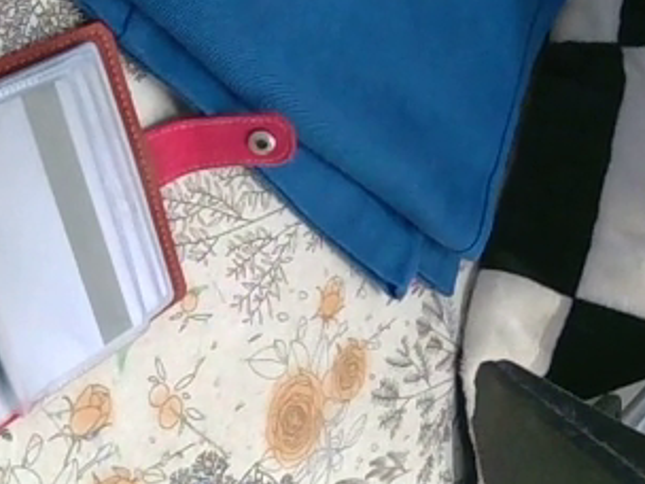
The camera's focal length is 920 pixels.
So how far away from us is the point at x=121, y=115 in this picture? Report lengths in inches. 11.9 inches
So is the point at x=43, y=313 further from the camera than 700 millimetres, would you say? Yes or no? no
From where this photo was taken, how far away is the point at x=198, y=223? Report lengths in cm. 34.3 centimetres
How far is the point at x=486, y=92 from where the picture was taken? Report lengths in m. 0.456 metres
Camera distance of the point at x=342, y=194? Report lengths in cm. 39.5 centimetres
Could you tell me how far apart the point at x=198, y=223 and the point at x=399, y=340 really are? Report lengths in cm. 16.0 centimetres
